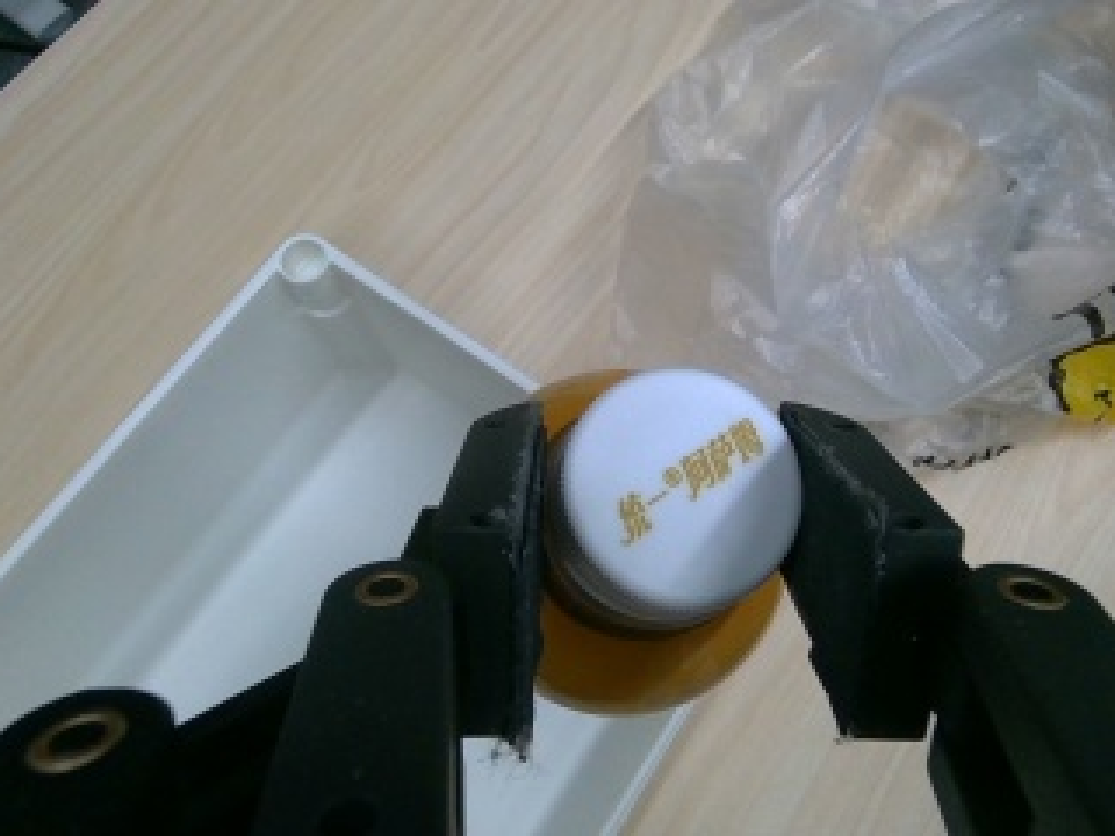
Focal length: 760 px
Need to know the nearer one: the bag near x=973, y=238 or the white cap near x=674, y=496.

the white cap

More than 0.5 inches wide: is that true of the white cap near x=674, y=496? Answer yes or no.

yes

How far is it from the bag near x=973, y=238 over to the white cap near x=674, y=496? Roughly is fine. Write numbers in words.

ten inches

